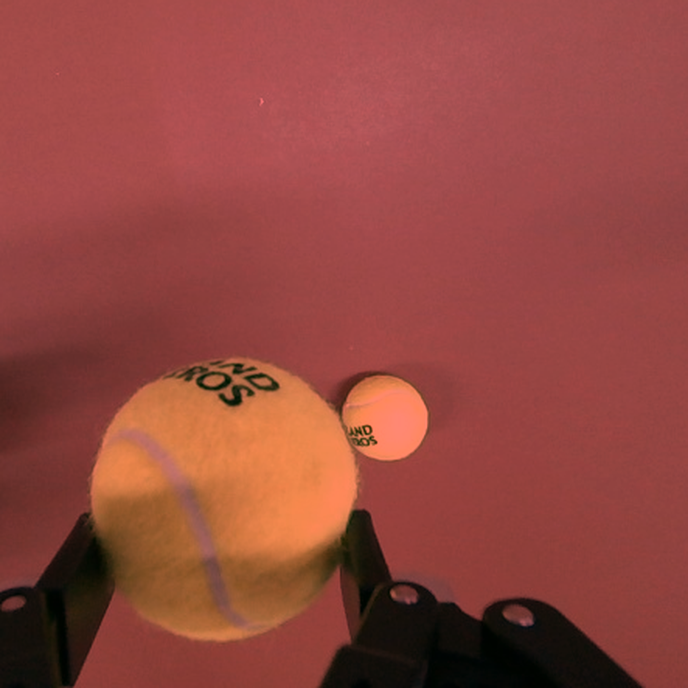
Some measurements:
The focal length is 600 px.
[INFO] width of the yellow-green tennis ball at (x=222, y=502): 6.1 cm.
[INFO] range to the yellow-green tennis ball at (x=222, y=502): 12.6 cm.
